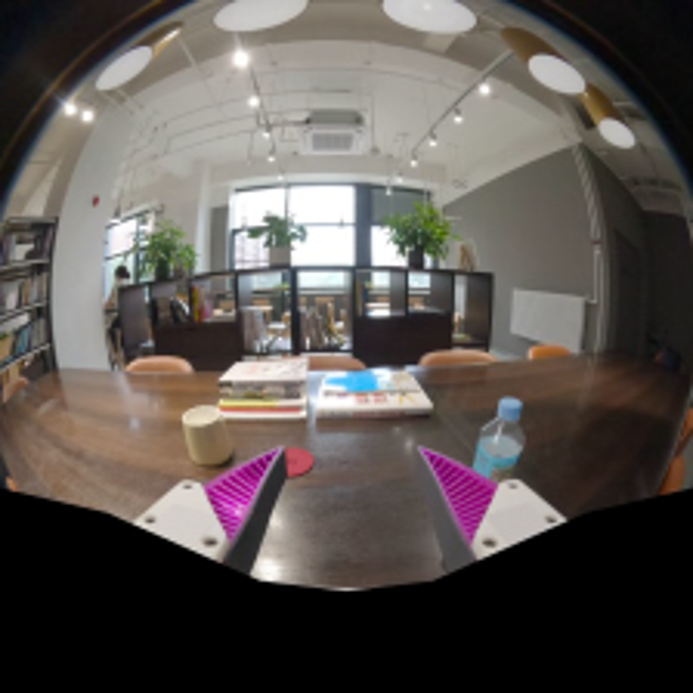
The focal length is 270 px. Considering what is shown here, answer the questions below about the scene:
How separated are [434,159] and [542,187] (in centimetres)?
300.0

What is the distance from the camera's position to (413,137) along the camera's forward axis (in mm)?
3982

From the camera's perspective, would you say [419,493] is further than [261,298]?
No

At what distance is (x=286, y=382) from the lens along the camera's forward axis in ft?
2.142

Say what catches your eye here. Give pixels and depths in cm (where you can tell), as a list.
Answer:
- dark wooden table [348,459]: 46.5 cm
- red coaster-like disc [298,462]: 44.6 cm
- clear plastic water bottle [499,440]
- small pale cup [205,434]: 40.1 cm
- flat book [372,394]: 68.6 cm

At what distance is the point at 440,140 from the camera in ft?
12.396

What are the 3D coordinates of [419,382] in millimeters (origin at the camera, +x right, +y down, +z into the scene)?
(233, 118, 852)

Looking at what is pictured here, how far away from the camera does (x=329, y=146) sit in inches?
121.04

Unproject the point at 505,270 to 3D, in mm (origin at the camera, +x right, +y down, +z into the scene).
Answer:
(2639, -1249, 3824)

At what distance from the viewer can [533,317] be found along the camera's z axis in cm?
321.1

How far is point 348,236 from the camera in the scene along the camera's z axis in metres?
5.986

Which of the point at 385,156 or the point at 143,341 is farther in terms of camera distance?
the point at 385,156

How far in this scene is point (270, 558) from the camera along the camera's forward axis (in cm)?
24.0

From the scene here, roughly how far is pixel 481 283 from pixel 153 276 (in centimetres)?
259.4

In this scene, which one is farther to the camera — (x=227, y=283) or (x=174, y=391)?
(x=227, y=283)

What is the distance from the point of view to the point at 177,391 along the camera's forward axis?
0.747 metres

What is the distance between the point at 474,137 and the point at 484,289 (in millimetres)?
3709

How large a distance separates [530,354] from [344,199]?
587.2cm
